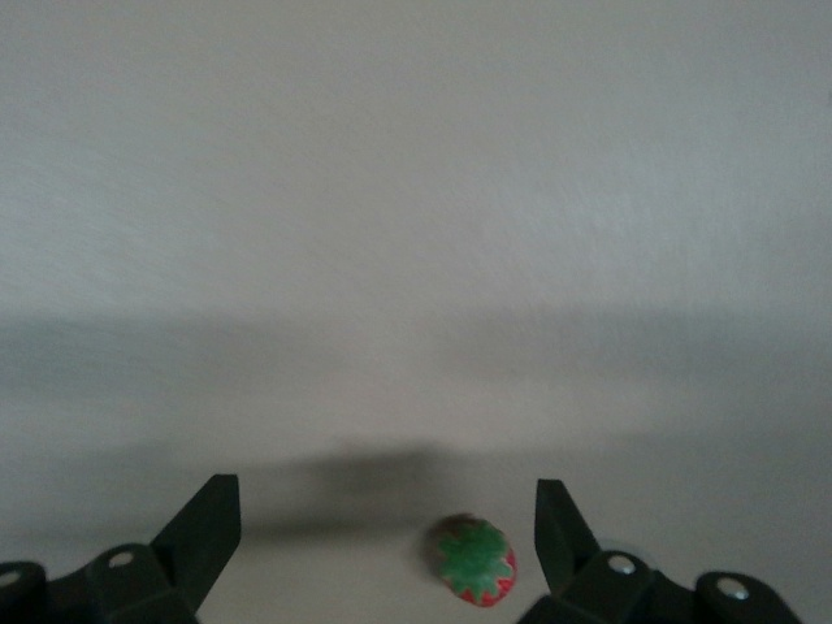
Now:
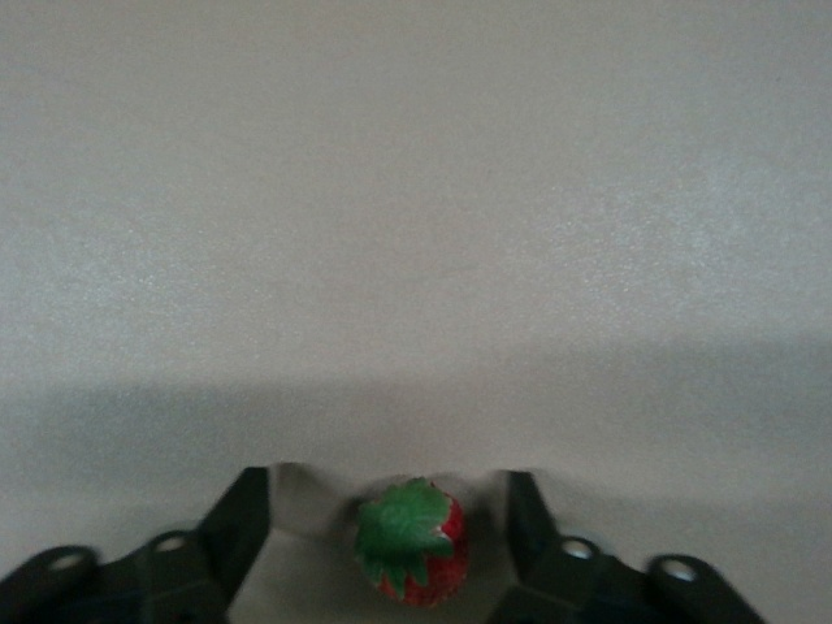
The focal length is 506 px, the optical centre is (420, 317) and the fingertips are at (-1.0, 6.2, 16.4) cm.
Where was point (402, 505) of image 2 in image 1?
[478, 543]
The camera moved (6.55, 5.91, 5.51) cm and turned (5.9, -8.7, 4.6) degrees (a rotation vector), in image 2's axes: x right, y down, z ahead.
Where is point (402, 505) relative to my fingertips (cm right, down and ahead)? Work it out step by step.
In image 1: (478, 543)
Lens distortion: small
With the camera's turn undone = (478, 543) rotated by (-5.9, 8.7, -4.6) degrees = (585, 609)
Parallax in x = 585 - 402 = 183 px
Pixels from centre = 585 - 420 = 165 px
Depth = (focal length * move right - pixels from centre * move ahead) / parallax = (506 * 6.55 - 165 * 5.51) / 183 = (3314.3 - 909.15) / 183 = 2405.15 / 183 = 13.1 cm
Right of the camera = (x - centre x) * depth / focal length = (402 - 420) * 13.1 / 506 = -0.5 cm
Down from the camera = (y - centre y) * depth / focal length = (505 - 317) * 13.1 / 506 = 4.9 cm
From the fingertips = (right, down, depth) - fingertips = (-0.5, 4.9, 13.1) - (-1.0, 6.2, 16.4) = (0.5, -1.3, -3.3) cm
Would closing now pinch that exact spot? maybe
